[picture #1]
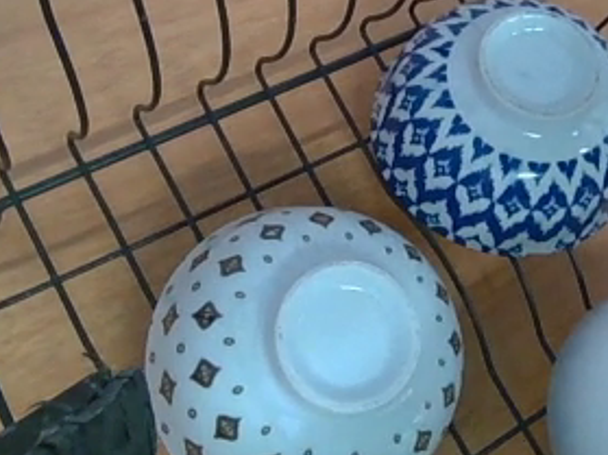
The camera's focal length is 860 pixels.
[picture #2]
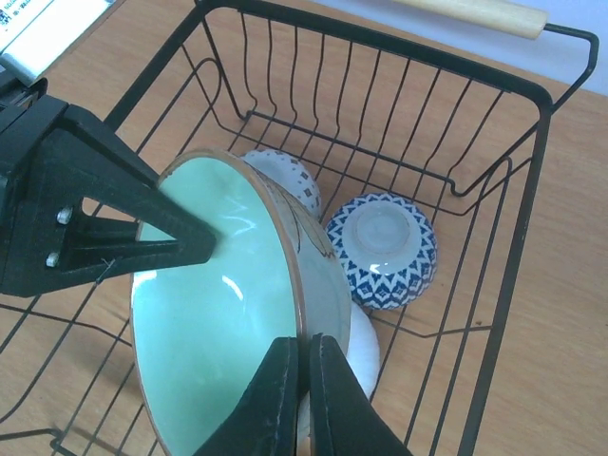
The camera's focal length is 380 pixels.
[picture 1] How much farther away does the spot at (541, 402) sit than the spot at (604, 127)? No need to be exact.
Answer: 2 inches
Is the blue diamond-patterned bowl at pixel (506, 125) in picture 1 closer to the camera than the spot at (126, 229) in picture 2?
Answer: nope
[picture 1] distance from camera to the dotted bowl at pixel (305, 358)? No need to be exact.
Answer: 11 inches
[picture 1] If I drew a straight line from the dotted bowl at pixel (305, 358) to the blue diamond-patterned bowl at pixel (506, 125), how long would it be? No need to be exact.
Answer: 4 inches
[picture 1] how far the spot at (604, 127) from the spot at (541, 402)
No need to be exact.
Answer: 5 inches
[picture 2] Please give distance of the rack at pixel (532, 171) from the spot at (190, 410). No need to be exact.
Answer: 10 inches
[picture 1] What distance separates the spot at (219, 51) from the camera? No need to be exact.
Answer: 15 inches
